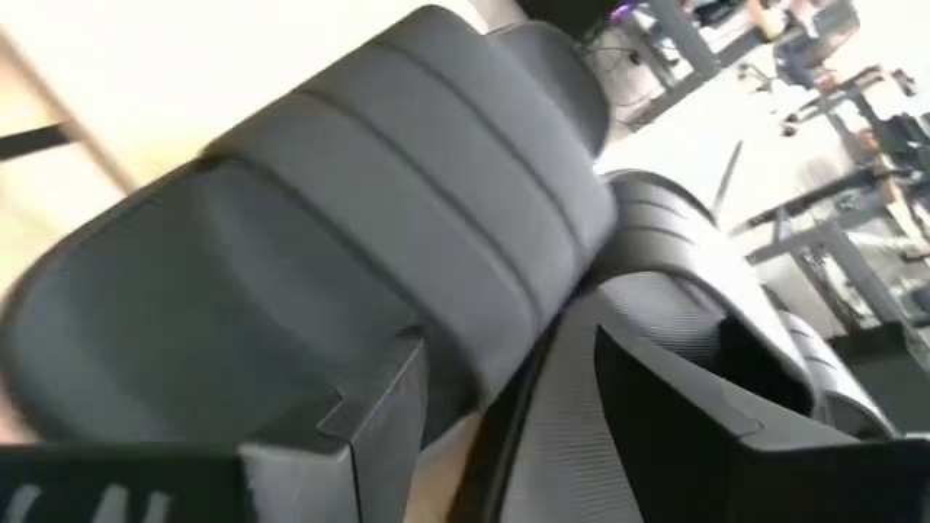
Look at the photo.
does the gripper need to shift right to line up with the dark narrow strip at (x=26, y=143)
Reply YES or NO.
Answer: NO
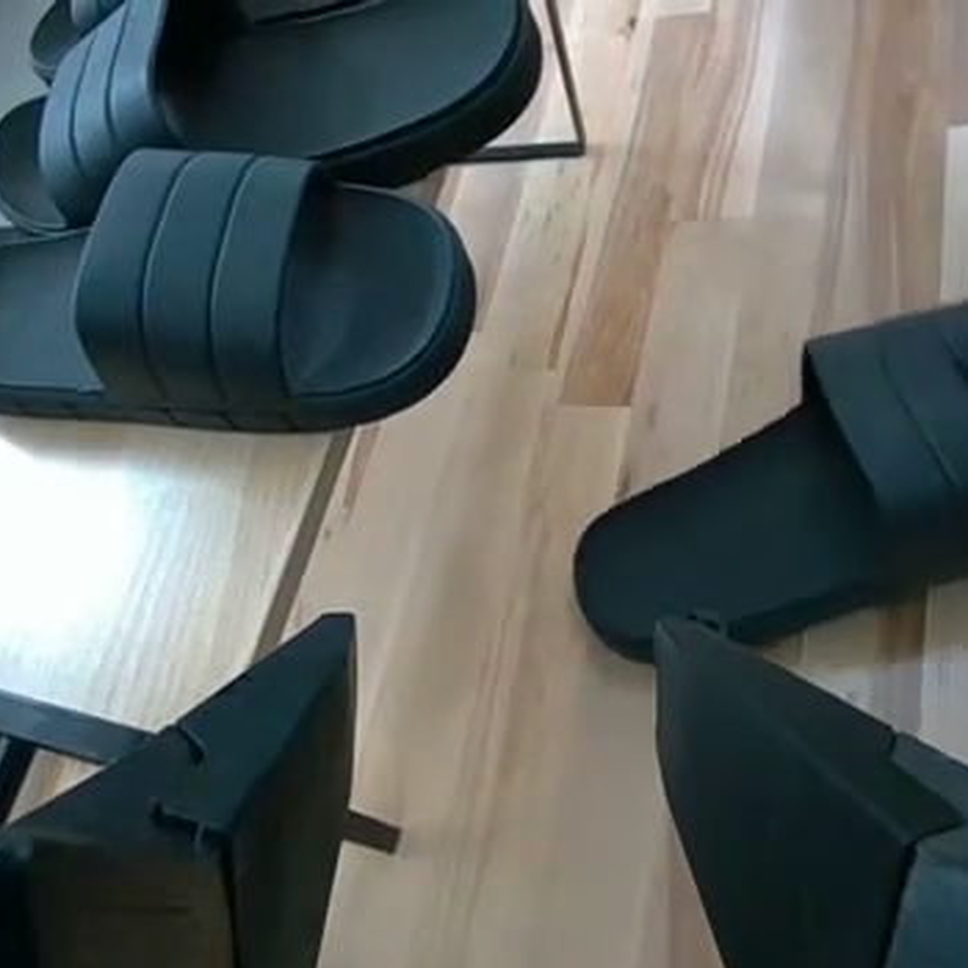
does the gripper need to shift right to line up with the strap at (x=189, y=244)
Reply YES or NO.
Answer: NO
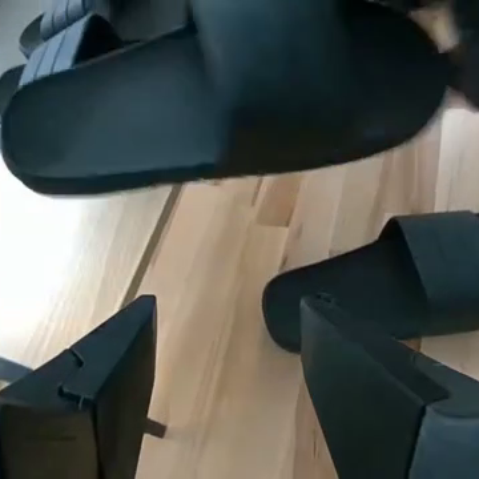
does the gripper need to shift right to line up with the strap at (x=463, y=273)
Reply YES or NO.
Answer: YES
